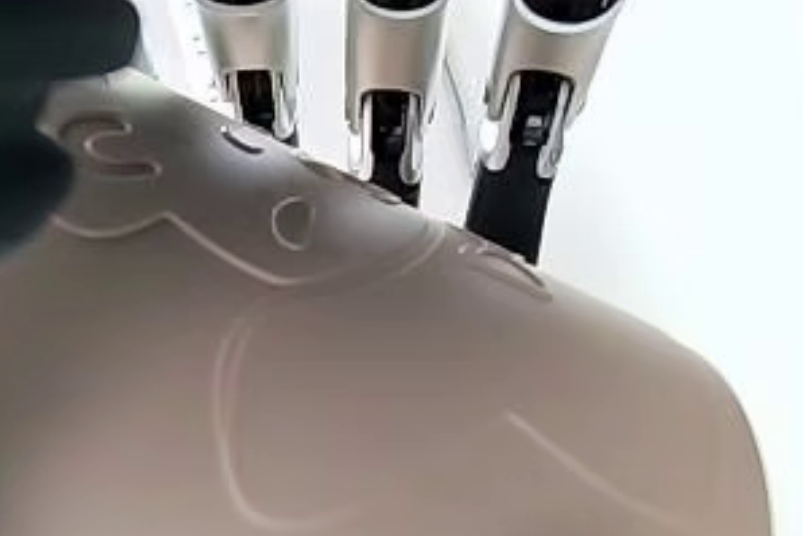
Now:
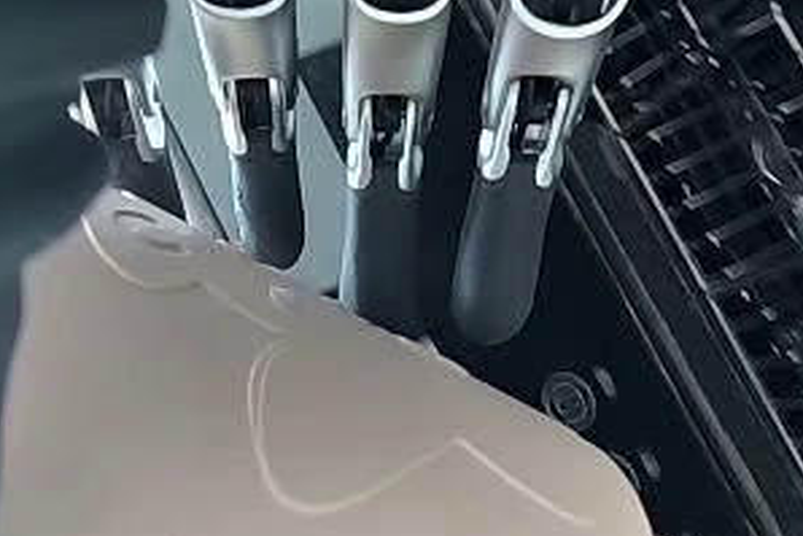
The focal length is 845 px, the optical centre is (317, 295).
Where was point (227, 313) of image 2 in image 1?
moved
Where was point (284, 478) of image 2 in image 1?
moved
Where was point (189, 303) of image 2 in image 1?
moved
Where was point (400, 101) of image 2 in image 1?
on the gripper
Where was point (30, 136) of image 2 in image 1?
on the gripper
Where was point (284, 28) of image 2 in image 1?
on the gripper
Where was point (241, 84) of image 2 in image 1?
on the gripper
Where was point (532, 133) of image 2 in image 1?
on the gripper
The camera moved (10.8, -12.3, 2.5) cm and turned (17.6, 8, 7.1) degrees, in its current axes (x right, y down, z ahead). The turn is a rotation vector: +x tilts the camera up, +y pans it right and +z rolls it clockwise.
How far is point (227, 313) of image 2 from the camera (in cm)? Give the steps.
Match in image 1: it moved, so can't triangulate
Estimated depth ≈ 10.0 cm
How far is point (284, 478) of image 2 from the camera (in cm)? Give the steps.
Match in image 1: it moved, so can't triangulate
Estimated depth ≈ 9.4 cm
